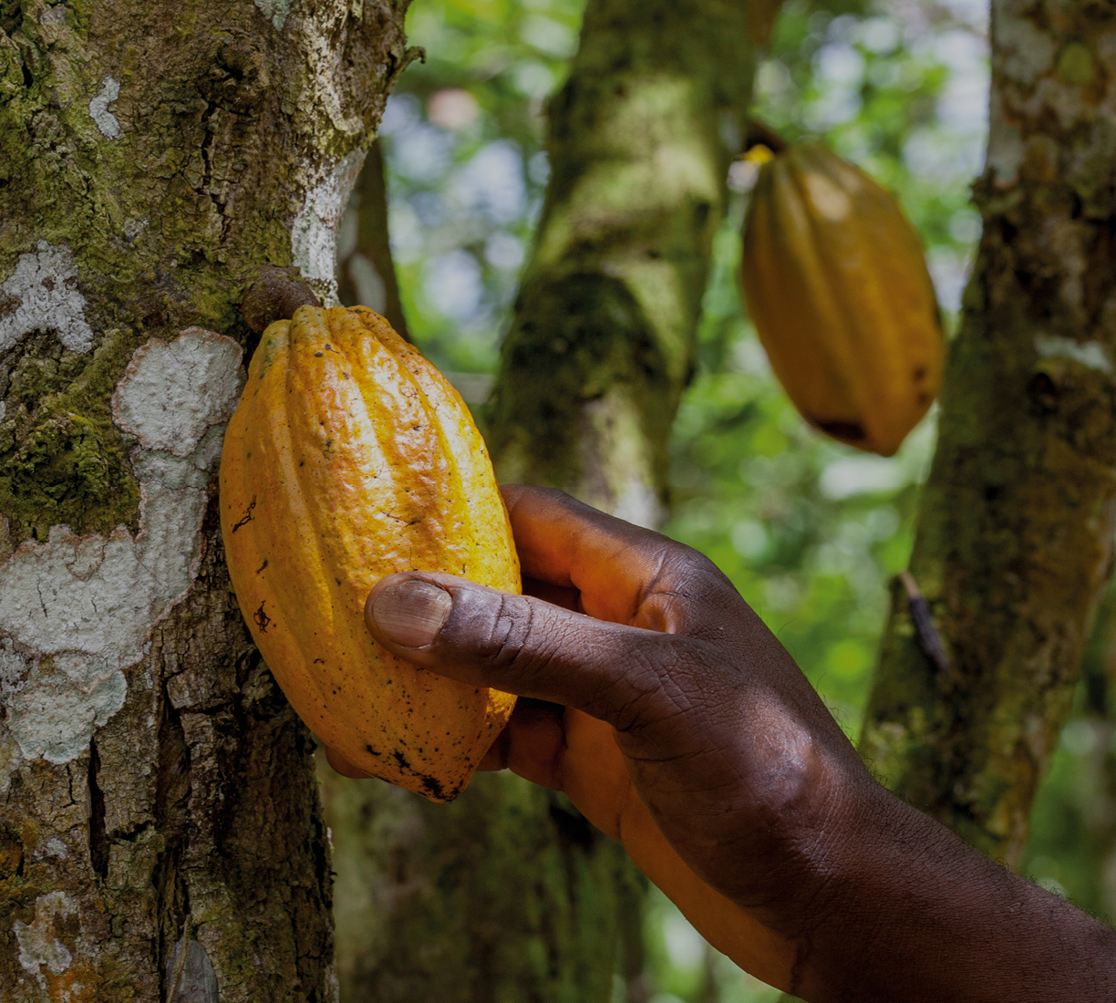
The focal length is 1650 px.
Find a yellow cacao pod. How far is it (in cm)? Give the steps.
Pixel: (352, 524)
Edges: (315, 307), (408, 789)
Apparent span = √((408 - 315)² + (789 - 307)²) = 491 px
Actual span ≈ 14.5 cm
Depth = focal length × actual span / apparent span = 1650 × 14.5 / 491 = 48.7 cm
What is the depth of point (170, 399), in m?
0.503
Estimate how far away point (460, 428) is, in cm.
50.8
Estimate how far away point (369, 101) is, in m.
0.561
